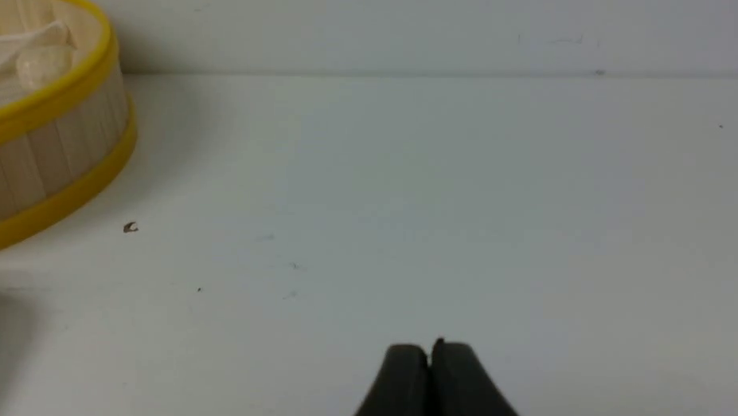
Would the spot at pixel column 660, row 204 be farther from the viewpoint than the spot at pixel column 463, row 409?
Yep.

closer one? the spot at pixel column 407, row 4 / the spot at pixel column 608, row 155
spot at pixel column 608, row 155

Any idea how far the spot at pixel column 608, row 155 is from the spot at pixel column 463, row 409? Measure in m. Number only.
0.403

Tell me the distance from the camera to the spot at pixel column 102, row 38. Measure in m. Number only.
0.456

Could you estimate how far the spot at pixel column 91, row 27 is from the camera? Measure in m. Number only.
0.502

